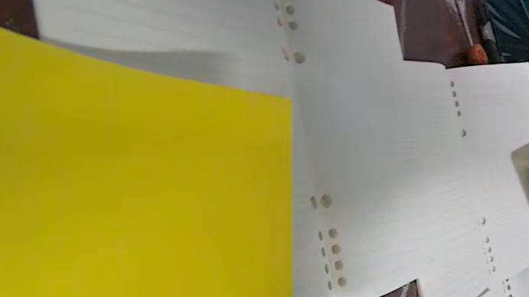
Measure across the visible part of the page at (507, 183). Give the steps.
Actual span ≈ 21.5 cm
Edges: (487, 65), (522, 268)
Span in pixels = √((522 - 487)² + (268 - 65)²) = 206 px
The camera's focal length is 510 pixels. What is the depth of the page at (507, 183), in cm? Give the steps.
Depth = focal length · actual span / span in pixels = 510 · 21.5 / 206 = 53.2 cm
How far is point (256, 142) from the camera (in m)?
0.243
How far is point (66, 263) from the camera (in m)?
0.182
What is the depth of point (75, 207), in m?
0.187
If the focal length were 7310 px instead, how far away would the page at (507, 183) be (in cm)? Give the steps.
Depth = focal length · actual span / span in pixels = 7310 · 21.5 / 206 = 762.9 cm
